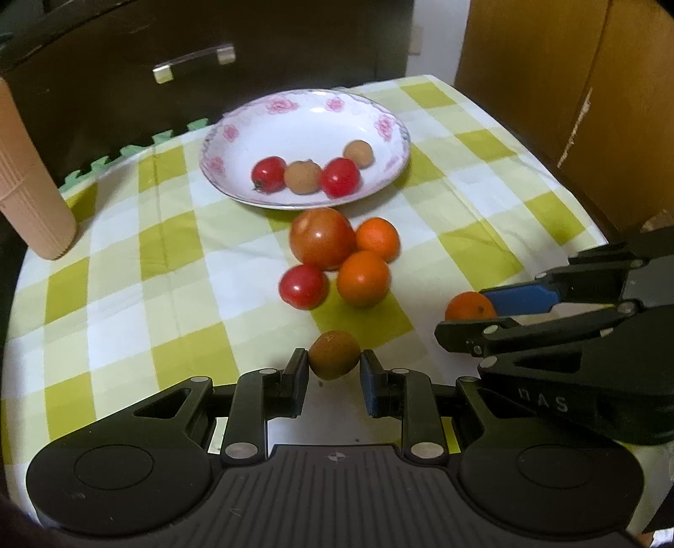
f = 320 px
<question>The surface at 274,333 vs the surface at 181,164: is the first one nearer the camera? (yes/no)</question>
<answer>yes</answer>
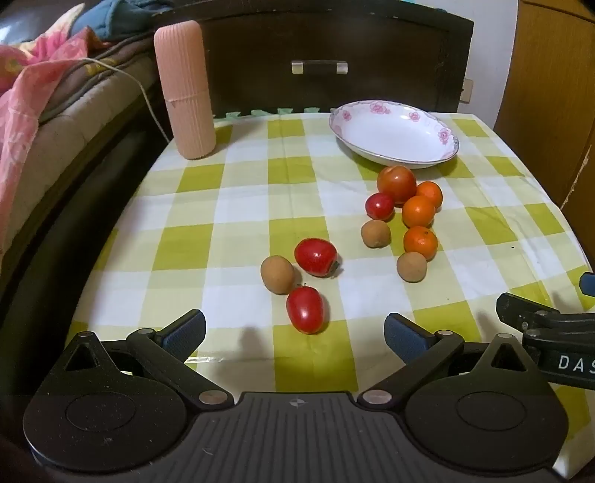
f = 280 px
<question>The surface at 434,239 vs the surface at 267,223: is the first one nearer the camera? (yes/no)</question>
<answer>yes</answer>
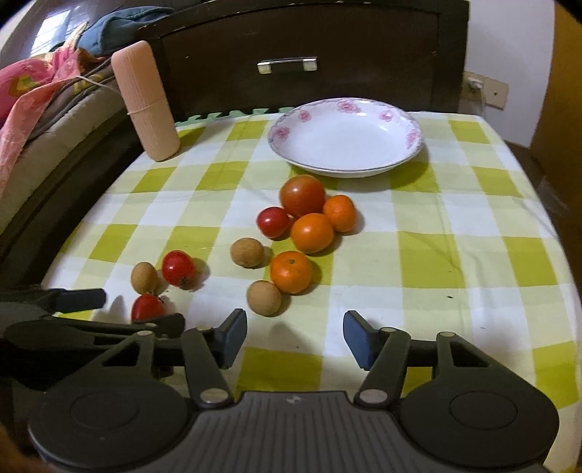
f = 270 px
<question>The surface at 403,247 vs the surface at 113,169: is the first one nearer the camera? (yes/no)</question>
<answer>yes</answer>
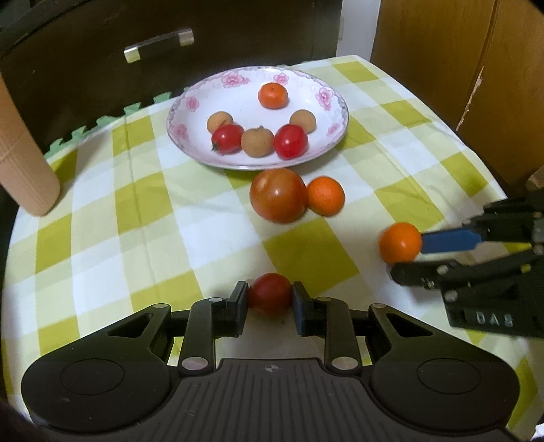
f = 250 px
<question>The surface at 282,284 vs the surface at 189,279: is the first one nearer the camera? (yes/no)</question>
<answer>yes</answer>
